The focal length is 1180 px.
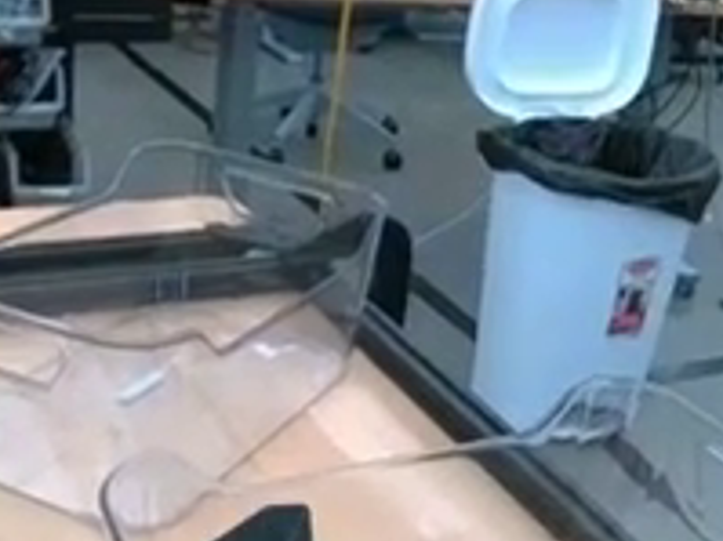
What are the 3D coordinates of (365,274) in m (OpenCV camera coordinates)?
(0.003, 0.003, 0.746)

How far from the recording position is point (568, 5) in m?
2.319

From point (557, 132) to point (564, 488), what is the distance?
5.975ft

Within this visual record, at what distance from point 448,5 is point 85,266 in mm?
1877

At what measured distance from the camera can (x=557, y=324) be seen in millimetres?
2237

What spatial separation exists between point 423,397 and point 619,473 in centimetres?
13.4

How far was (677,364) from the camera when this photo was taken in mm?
2733

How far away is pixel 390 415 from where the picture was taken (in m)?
0.679

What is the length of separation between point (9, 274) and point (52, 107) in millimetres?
1731

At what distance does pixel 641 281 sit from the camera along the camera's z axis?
7.303 feet

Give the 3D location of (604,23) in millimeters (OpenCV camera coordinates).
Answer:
(490, -490, 2360)

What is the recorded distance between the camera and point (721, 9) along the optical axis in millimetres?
2795

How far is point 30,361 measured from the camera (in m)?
0.552

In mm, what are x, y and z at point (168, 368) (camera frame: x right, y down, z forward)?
(-92, 48, 569)

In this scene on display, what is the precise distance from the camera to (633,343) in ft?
7.563

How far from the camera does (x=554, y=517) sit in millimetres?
584
